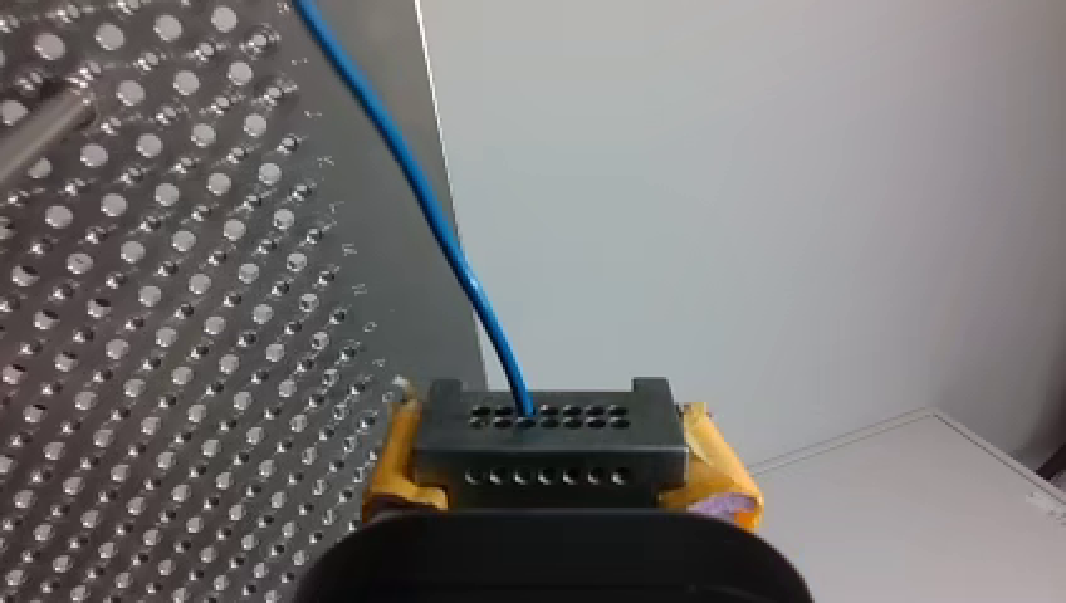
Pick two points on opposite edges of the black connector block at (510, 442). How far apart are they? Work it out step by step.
Actual size ≈ 4.0 cm
Edge pixels: (413, 442), (685, 442)
Size in the image = 685 − 413 = 272 px
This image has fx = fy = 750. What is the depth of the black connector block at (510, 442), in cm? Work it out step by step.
Depth = focal length × actual size ÷ size in the image = 750 × 4.0 ÷ 272 = 11.0 cm
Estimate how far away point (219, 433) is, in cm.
35.3
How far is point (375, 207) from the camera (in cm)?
33.1
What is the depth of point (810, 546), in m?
1.263
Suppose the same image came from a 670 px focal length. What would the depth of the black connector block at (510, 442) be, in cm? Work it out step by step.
Depth = focal length × actual size ÷ size in the image = 670 × 4.0 ÷ 272 = 9.9 cm
